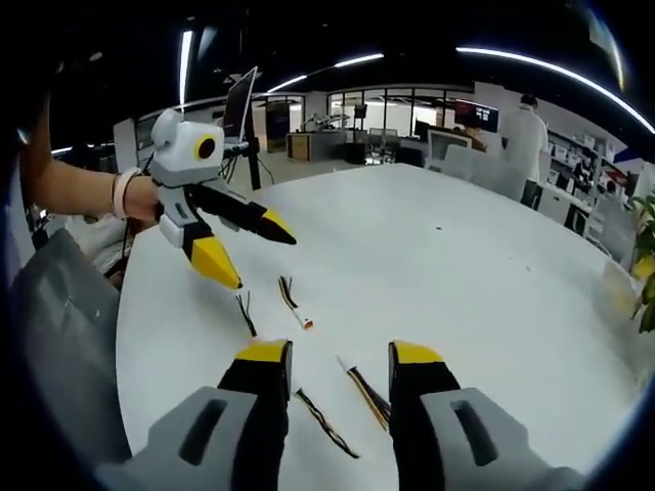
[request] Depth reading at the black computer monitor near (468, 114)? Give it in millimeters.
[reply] around 2074 millimeters
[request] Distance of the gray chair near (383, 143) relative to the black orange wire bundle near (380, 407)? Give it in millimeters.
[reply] around 4996 millimeters
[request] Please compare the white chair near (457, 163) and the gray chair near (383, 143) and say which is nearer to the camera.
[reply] the white chair
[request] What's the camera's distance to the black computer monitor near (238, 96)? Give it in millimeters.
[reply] around 527 millimeters
